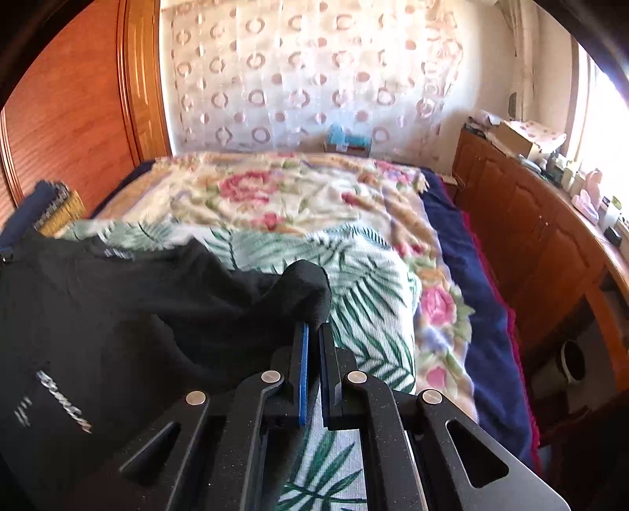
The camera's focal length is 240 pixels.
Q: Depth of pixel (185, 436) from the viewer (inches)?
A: Maybe 1.9 in.
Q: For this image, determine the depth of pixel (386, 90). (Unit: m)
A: 1.271 m.
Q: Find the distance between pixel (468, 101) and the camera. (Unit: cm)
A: Its depth is about 115.7 cm.
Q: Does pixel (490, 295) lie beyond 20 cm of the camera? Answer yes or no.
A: Yes.
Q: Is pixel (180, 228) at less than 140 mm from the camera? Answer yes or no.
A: No.
